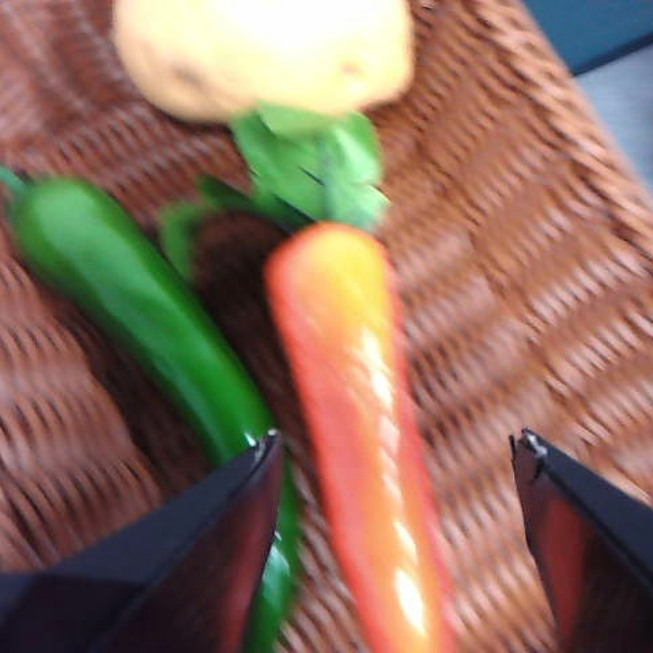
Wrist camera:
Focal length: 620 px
To line the gripper up with the green pepper seen at 134,313, it needs to move 8 centimetres left.
Taken left-right from the claw, the wicker basket seen at 567,369 is located 6 centimetres right.
The along-axis distance from the fingertips to the wicker basket seen at 567,369 works out to 9 centimetres.
The Euclidean distance from the gripper fingertips to the carrot seen at 357,423 is 5 centimetres.
Along the gripper's pointing direction, the green pepper seen at 134,313 lies ahead of the fingertips by 6 centimetres.
